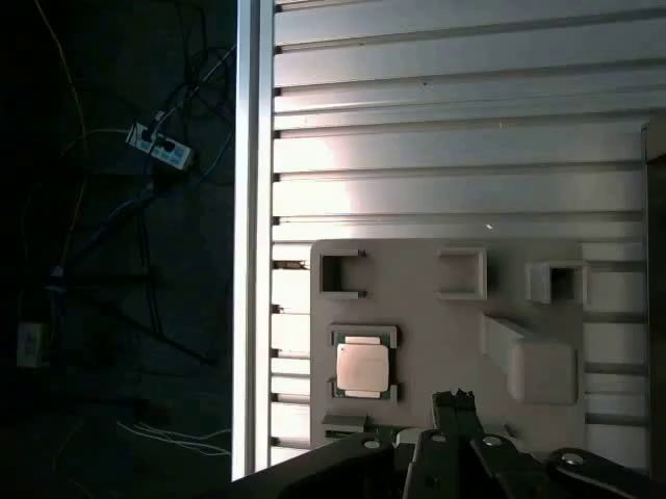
### Who's closer to the camera, the surface at [157, 408] or the surface at [239, 58]?
the surface at [239, 58]

### Who's closer to the camera, the surface at [434, 67] or the surface at [178, 215]?
the surface at [434, 67]

### Who's closer to the camera, the surface at [502, 448] or the surface at [129, 134]?
the surface at [502, 448]

### Tell me the distance between the surface at [157, 408] and the surface at [197, 364].
0.21 m

### Need depth of the surface at [197, 364] from the camera.
1.30 m

